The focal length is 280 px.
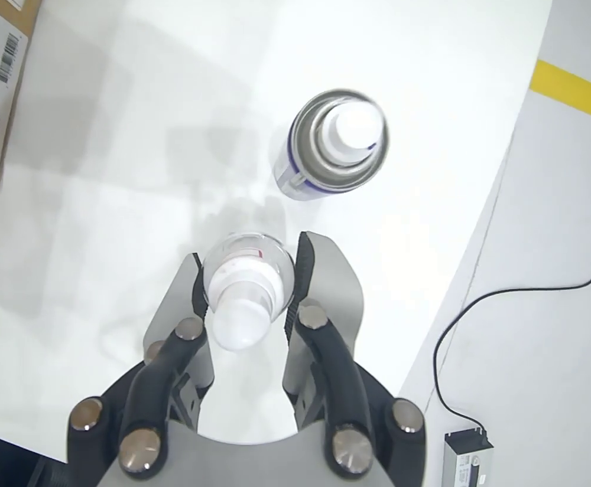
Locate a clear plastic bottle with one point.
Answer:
[244, 292]

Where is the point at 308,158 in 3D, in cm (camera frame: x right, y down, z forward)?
(0.5, -3.5, 12.2)

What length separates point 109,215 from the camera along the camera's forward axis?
0.203 meters

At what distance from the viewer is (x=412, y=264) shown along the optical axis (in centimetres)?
24.0

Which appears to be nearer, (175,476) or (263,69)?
(175,476)

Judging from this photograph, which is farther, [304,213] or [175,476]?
[304,213]

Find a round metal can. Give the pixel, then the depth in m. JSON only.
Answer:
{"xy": [336, 148], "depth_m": 0.112}

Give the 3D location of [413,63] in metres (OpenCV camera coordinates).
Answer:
(0.089, -0.135, 0.217)

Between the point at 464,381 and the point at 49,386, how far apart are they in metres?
1.021

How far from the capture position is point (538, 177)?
2.790 feet

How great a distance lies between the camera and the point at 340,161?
0.118 metres

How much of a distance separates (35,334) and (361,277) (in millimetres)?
272

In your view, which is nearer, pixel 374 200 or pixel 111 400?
pixel 111 400

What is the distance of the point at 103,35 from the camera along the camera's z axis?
182 mm

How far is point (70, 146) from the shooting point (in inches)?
7.51

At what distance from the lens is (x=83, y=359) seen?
215 millimetres

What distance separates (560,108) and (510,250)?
0.442m

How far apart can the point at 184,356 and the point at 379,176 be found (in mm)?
195

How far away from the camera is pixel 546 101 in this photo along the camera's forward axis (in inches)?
32.70
